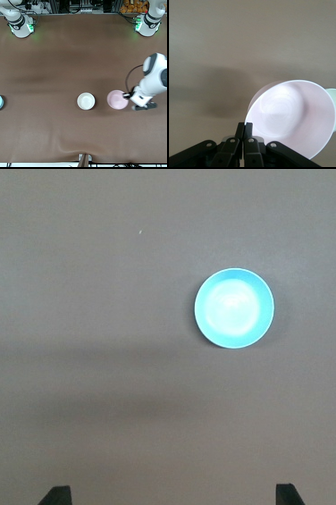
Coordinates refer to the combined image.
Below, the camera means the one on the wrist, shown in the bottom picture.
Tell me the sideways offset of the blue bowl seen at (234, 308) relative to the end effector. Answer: Right: 7.5 centimeters.
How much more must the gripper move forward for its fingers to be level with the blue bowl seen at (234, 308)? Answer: 40.8 centimeters.
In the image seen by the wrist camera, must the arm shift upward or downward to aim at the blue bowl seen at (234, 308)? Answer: Up.
